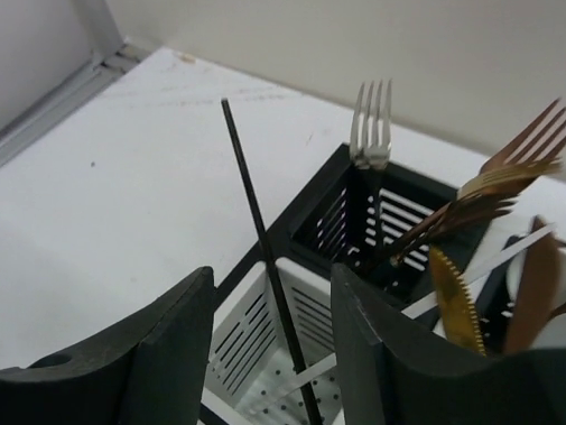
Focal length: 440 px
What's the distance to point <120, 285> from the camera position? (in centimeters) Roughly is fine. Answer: Approx. 40 centimeters.
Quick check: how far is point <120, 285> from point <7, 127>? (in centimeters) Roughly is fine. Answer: Approx. 41 centimeters.
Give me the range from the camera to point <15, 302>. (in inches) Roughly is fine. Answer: Approx. 16 inches.
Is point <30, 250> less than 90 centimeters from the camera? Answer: Yep.
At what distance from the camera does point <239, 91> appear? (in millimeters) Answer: Approx. 559 millimeters.
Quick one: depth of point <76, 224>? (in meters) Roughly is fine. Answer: Approx. 0.45 meters.
